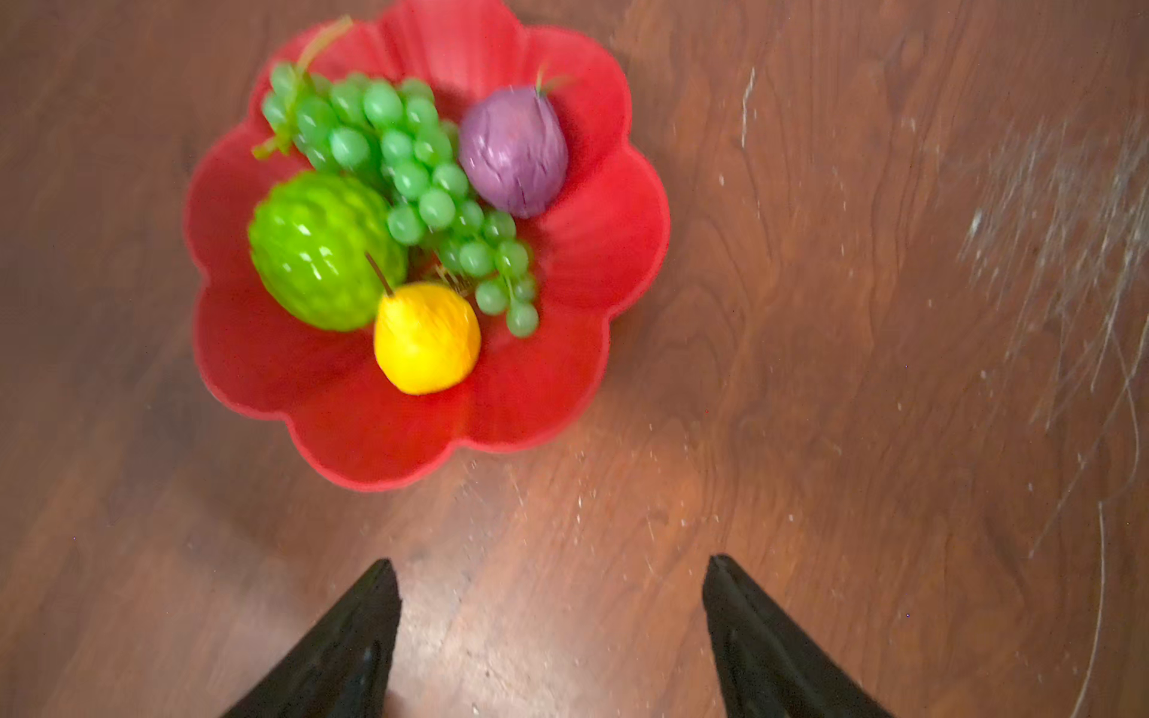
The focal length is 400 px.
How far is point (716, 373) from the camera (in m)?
0.23
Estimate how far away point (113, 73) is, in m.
0.32
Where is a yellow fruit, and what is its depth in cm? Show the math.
Position in the image: (425, 322)
Edge pixels: (374, 347), (478, 326)
Size in pixels = √((478 - 374)² + (347 - 326)²) = 106 px
Physical size ≈ 5.2 cm
Depth = focal length × physical size / size in pixels = 400 × 5.2 / 106 = 19.6 cm
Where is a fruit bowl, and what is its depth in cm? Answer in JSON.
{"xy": [289, 372], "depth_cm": 21.8}
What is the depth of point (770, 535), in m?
0.21
